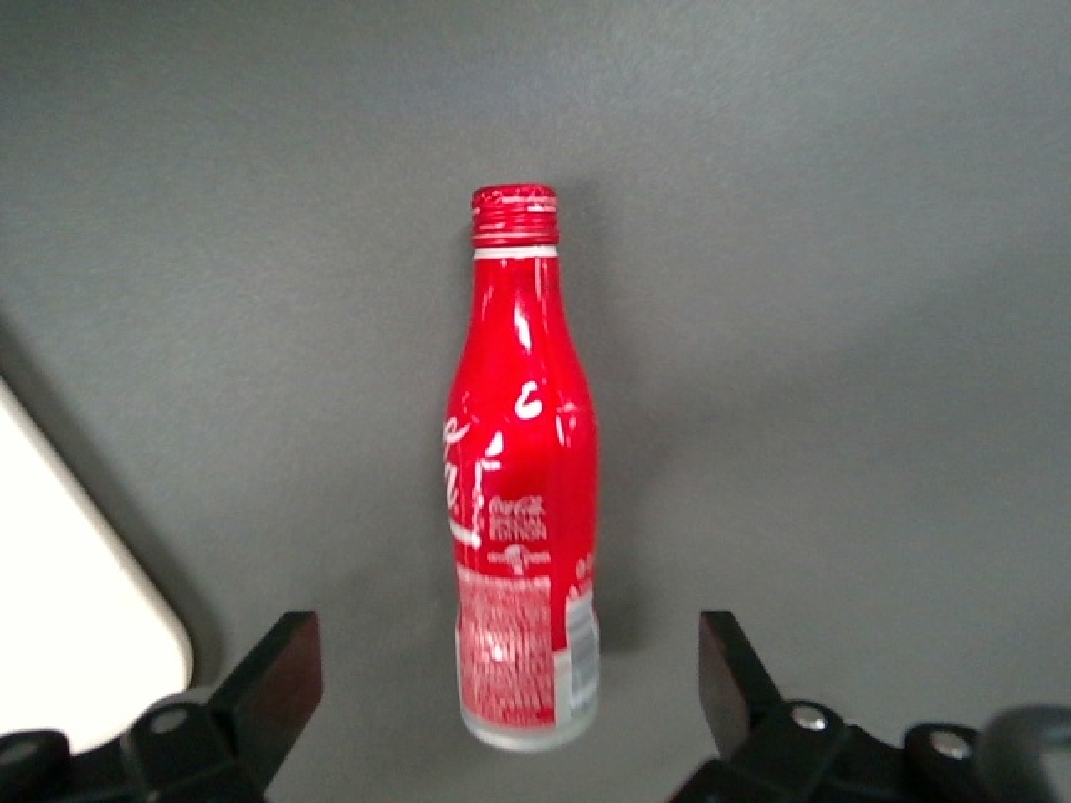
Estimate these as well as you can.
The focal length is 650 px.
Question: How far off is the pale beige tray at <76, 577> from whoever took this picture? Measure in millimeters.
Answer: It's about 252 millimeters away.

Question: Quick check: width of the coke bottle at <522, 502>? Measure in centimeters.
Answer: Somewhere near 5.0 centimeters.

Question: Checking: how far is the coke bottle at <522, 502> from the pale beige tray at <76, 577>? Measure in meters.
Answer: My estimate is 0.190 meters.

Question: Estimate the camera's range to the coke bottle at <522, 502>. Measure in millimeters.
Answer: Looks like 199 millimeters.

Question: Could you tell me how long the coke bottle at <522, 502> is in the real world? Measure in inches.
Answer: It's about 7.2 inches long.

